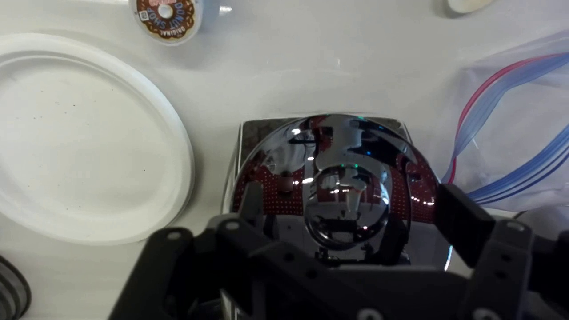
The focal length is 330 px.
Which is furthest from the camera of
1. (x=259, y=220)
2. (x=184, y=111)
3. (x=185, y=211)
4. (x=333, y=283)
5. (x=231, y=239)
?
(x=185, y=211)

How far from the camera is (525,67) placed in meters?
0.26

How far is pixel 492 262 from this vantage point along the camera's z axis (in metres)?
0.09

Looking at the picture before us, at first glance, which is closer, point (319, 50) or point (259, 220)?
point (259, 220)

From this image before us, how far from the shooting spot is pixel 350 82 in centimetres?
30.9

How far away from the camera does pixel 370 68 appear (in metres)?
0.30

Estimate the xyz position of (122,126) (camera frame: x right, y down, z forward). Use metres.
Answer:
(-0.159, -0.033, 0.318)

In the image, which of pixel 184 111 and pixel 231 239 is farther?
pixel 184 111

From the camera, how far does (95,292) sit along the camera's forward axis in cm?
43.2

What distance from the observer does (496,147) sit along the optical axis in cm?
35.0

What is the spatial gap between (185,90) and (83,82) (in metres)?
0.09

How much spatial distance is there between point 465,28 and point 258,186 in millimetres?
257

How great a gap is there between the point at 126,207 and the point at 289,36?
0.25 m

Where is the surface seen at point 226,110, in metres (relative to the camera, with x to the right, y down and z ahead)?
(-0.058, -0.049, 0.317)

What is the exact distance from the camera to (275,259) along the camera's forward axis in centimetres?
9.0

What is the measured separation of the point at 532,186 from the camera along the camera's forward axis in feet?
0.85

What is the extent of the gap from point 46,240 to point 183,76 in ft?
0.88

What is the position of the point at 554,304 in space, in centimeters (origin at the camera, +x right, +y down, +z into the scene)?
(9.2, 4.9, 11.2)

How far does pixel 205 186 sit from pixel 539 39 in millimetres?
352

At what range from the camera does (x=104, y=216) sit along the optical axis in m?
0.36

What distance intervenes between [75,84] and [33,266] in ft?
0.85

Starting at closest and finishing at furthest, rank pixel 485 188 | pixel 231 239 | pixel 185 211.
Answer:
pixel 231 239 < pixel 485 188 < pixel 185 211

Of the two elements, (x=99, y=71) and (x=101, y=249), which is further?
(x=101, y=249)
